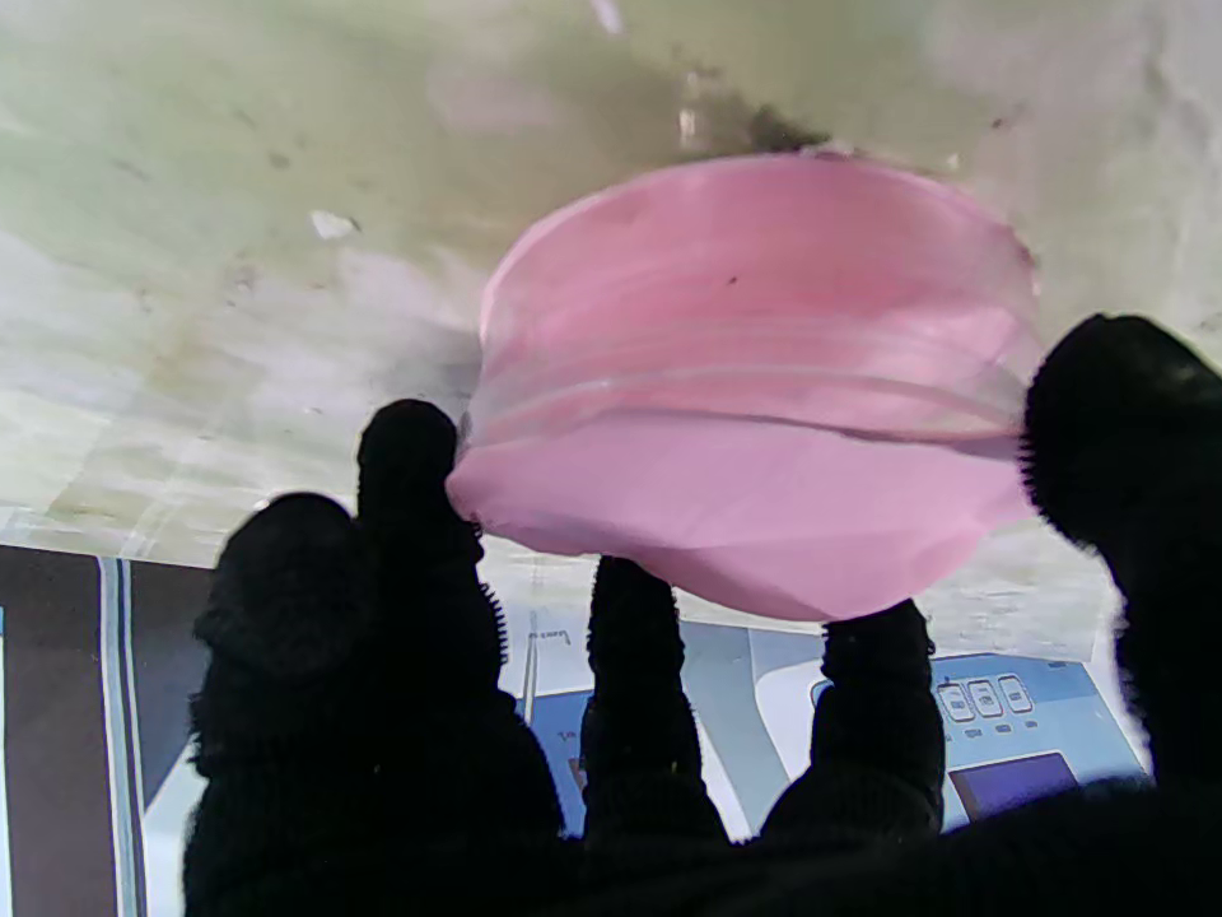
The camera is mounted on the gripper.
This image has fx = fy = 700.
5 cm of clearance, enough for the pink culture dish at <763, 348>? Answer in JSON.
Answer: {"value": false}
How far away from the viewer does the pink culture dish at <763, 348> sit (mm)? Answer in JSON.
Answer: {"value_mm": 75}
